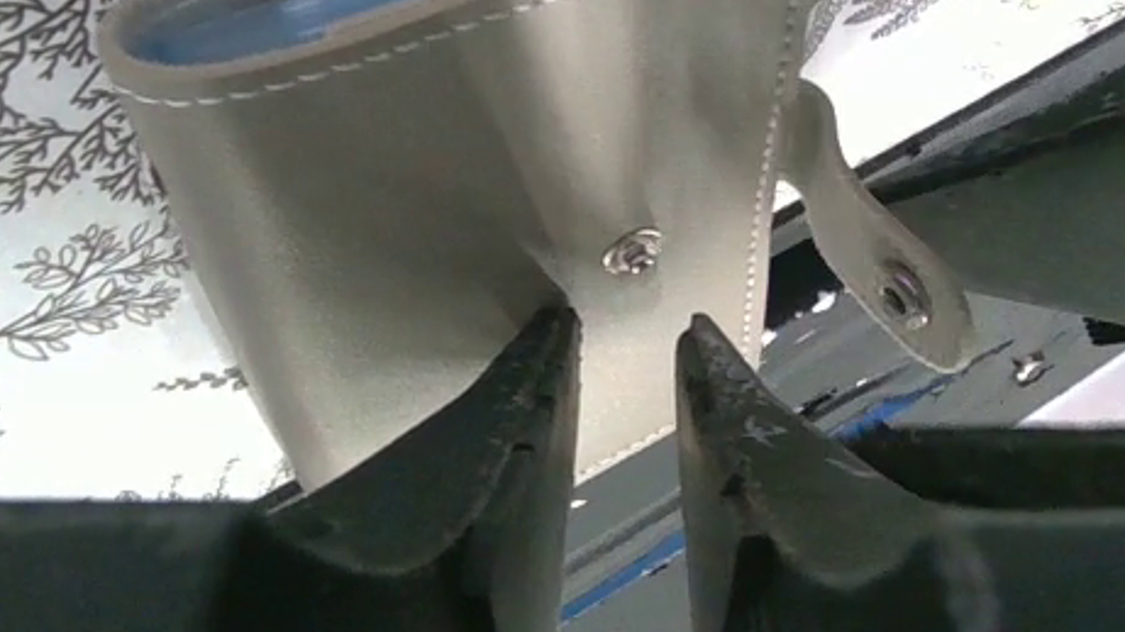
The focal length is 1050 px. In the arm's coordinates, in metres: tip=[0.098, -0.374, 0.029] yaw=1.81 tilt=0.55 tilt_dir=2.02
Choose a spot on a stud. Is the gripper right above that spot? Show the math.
Stud: pixel (640, 247)
Going straight down, the gripper lands at: (612, 322)
Offset right in the image: about 0.004 m
Offset up in the image: about 0.013 m
Image right, in the arm's axes = (cos(yaw), sin(yaw)) = (cos(1.81), sin(1.81)) = (-0.237, 0.972)
Image up, in the arm's axes = (-sin(yaw), cos(yaw)) = (-0.972, -0.237)
Move = offset right * image right + offset up * image up = 0.004 * (-0.237, 0.972) + 0.013 * (-0.972, -0.237) = (-0.014, 0.001) m
Target = tip + move = (0.098, -0.374) + (-0.014, 0.001) = (0.084, -0.373) m
Length of the move = sqrt((-0.014)^2 + 0.001^2) = 0.014 m
Lined up (within 0.02 m)? 0.014 < 0.02, so yes
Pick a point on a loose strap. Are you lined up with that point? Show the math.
Loose strap: pixel (865, 247)
Going straight down, the gripper lands at: (612, 322)
Offset right in the image: about 0.032 m
Offset up in the image: about 0.012 m
Image right, in the arm's axes = (cos(yaw), sin(yaw)) = (cos(1.81), sin(1.81)) = (-0.237, 0.972)
Image up, in the arm's axes = (-sin(yaw), cos(yaw)) = (-0.972, -0.237)
Move = offset right * image right + offset up * image up = 0.032 * (-0.237, 0.972) + 0.012 * (-0.972, -0.237) = (-0.019, 0.028) m
Target = tip + move = (0.098, -0.374) + (-0.019, 0.028) = (0.079, -0.346) m
Length of the move = sqrt((-0.019)^2 + 0.028^2) = 0.034 m
Lined up (within 0.02 m)? 0.034 >= 0.02, so no
